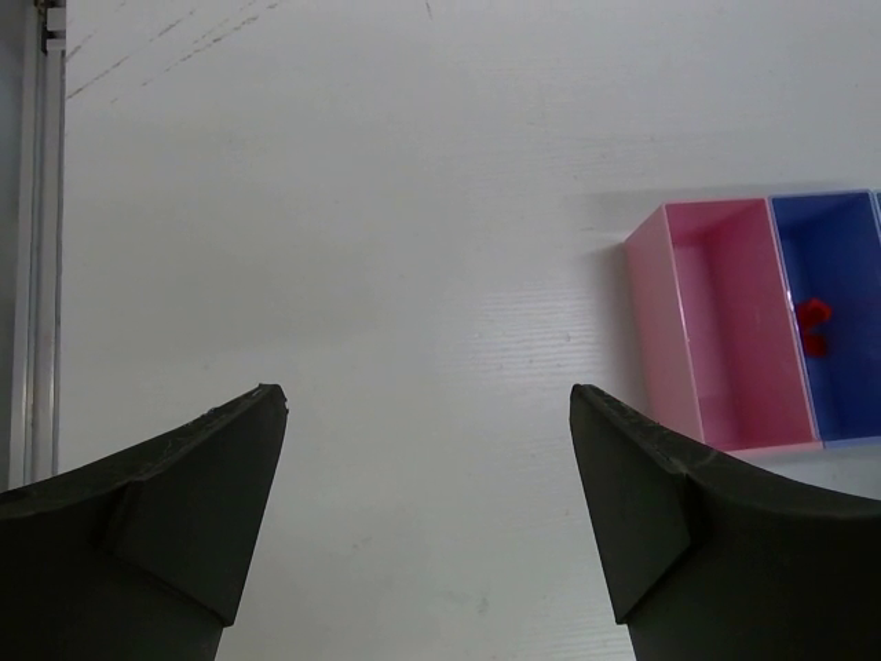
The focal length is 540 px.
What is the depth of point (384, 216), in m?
0.414
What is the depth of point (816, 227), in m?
0.405
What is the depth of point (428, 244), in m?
0.412
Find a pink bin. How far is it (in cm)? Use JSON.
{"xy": [723, 365], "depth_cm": 40.3}
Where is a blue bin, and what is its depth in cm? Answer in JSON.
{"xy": [830, 244], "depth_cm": 39.4}
